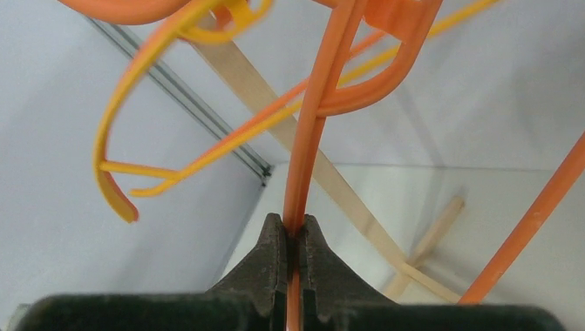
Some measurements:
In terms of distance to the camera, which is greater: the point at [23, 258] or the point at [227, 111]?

the point at [227, 111]

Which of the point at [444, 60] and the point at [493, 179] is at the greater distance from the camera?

the point at [493, 179]

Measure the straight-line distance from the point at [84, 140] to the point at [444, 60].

57.7 cm

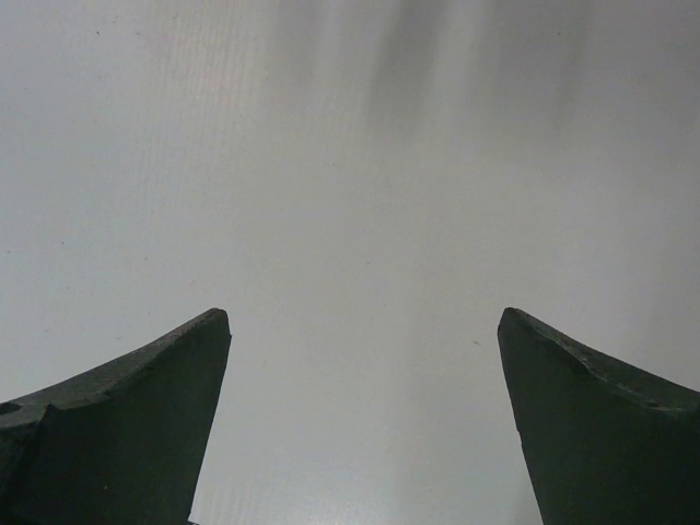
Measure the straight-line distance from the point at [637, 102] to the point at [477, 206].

8.4 cm

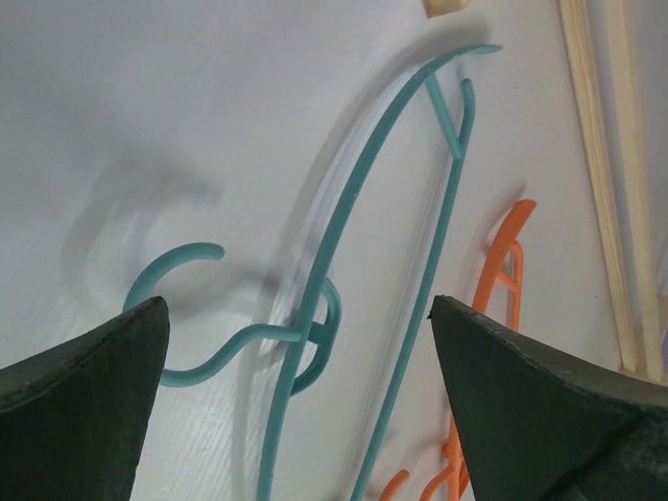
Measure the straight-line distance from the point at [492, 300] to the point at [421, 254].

10.6 cm

